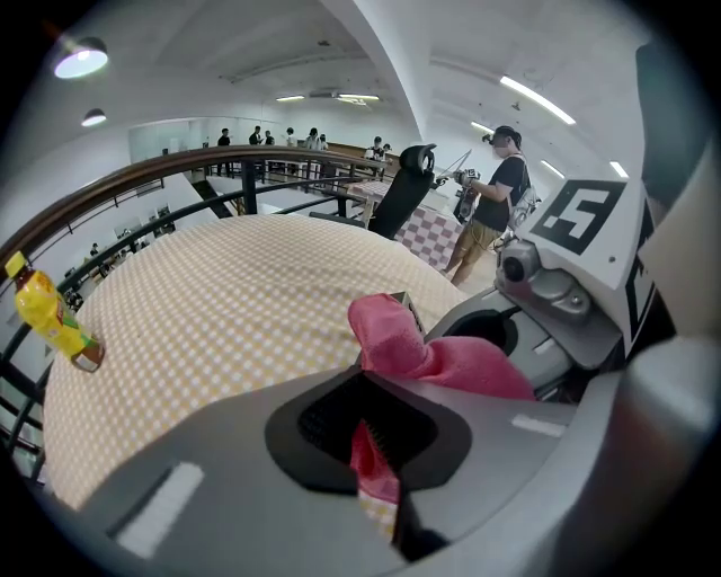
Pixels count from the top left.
From the camera, how far is the surface at (221, 183)? Reply in plain English. Answer: It's roughly 169.4 inches from the lens.
Report the depth value at the surface at (504, 304). Reply in plain English. Answer: 4.0 inches, roughly.
How distant is the surface at (503, 367) from the surface at (504, 304)? Reply in plain English. Answer: That's roughly 2.2 inches.
